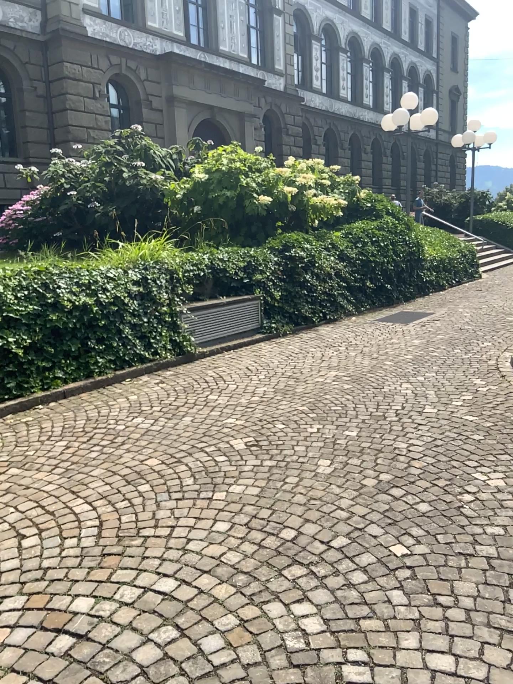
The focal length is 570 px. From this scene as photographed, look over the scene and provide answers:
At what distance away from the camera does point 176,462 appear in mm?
3836

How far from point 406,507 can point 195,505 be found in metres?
1.16

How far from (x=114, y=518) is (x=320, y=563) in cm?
114

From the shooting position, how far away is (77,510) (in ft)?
10.3

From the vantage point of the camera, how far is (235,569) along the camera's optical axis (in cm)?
258

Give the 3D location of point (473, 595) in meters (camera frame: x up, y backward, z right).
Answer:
(-1.08, -2.34, 0.90)

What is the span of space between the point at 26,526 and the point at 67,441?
4.71 ft

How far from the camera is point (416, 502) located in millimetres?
3117

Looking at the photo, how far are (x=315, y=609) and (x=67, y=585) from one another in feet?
3.54

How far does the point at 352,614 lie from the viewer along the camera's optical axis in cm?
226

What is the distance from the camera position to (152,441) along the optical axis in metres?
4.31

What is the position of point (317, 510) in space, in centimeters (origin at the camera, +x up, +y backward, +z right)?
(-96, -309, 34)

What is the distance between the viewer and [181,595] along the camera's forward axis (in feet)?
7.85

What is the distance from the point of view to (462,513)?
9.79ft

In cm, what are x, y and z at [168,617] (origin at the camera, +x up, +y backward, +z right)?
(-113, -227, -35)

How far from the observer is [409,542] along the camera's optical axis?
2.74 m
